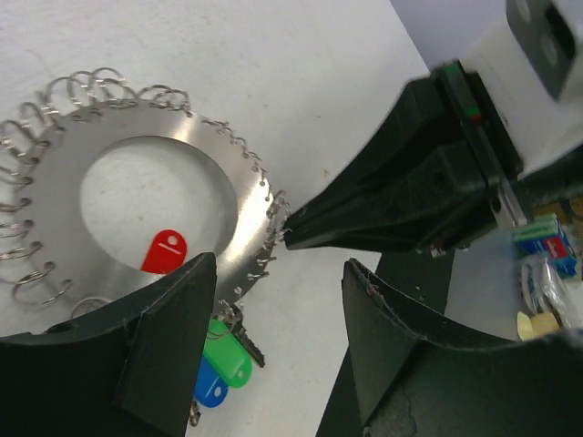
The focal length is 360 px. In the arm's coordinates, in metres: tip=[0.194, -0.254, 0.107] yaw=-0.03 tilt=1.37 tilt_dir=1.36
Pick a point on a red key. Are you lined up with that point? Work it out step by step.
Red key: at (167, 254)
Spot straight below the gripper: (176, 296)
Error right in the picture: about -0.011 m
Error up in the picture: about 0.024 m
Picture right, in the arm's axes = (cos(yaw), sin(yaw)) = (cos(-0.03), sin(-0.03)) = (1.000, -0.030)
Picture up, in the arm's axes = (-sin(yaw), cos(yaw)) = (0.030, 1.000)
Move = error right * picture right + error up * picture up = -0.011 * (1.000, -0.030) + 0.024 * (0.030, 1.000) = (-0.010, 0.024) m
Target = tip + move = (0.194, -0.254) + (-0.010, 0.024) = (0.184, -0.230) m
Length of the move = sqrt((-0.010)^2 + 0.024^2) = 0.026 m
Lined up (within 0.02 m)? 0.026 >= 0.02, so no
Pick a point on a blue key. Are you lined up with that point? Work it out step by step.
Blue key: at (211, 391)
Spot straight below the gripper: (176, 296)
Error right in the picture: about 0.029 m
Error up in the picture: about -0.051 m
Picture right, in the arm's axes = (cos(yaw), sin(yaw)) = (cos(-0.03), sin(-0.03)) = (1.000, -0.030)
Picture up, in the arm's axes = (-sin(yaw), cos(yaw)) = (0.030, 1.000)
Move = error right * picture right + error up * picture up = 0.029 * (1.000, -0.030) + (-0.051) * (0.030, 1.000) = (0.027, -0.052) m
Target = tip + move = (0.194, -0.254) + (0.027, -0.052) = (0.221, -0.306) m
Length of the move = sqrt(0.027^2 + (-0.052)^2) = 0.059 m
Lined up (within 0.02 m)? 0.059 >= 0.02, so no
